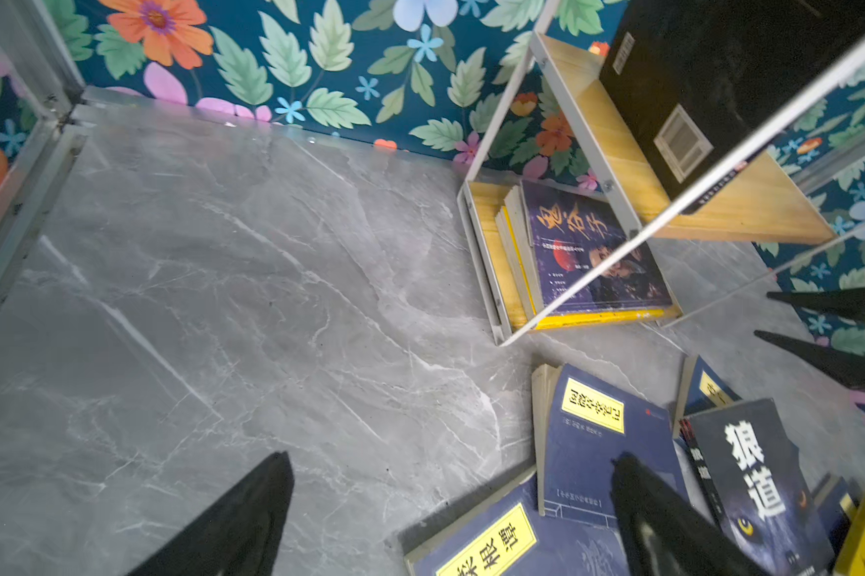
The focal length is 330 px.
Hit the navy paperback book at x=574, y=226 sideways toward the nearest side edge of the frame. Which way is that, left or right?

right

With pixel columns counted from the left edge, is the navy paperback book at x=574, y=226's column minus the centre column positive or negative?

positive

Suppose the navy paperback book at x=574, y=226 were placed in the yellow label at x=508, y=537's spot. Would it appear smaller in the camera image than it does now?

no

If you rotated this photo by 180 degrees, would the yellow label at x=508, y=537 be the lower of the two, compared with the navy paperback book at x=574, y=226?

no

